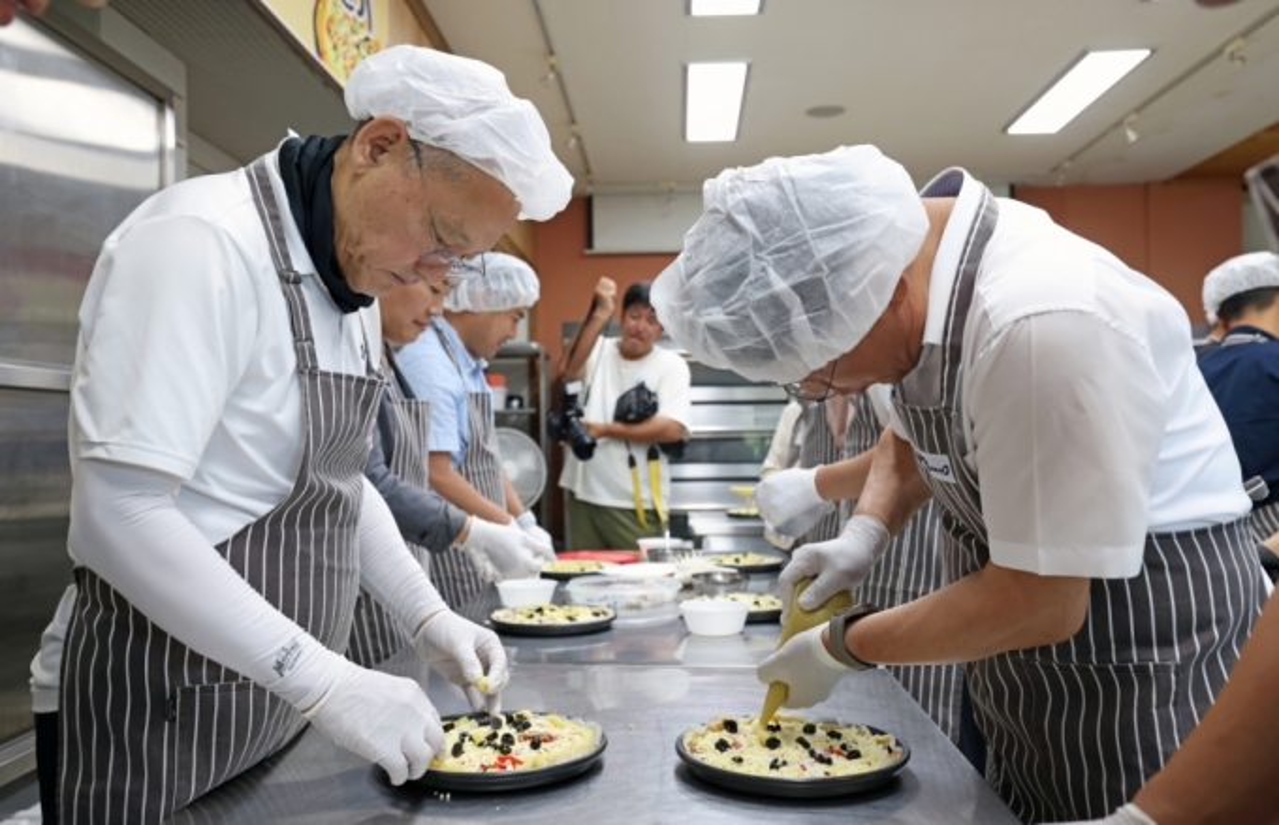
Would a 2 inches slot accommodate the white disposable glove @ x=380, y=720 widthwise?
No
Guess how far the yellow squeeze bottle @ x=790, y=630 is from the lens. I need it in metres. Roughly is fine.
2.02 metres
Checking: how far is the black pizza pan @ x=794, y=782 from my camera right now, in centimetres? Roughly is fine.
164 centimetres
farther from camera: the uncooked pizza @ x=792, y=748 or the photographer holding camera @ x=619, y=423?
The photographer holding camera
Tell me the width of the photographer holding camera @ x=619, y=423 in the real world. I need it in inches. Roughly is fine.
17 inches
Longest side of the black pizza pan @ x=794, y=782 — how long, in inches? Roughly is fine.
9 inches
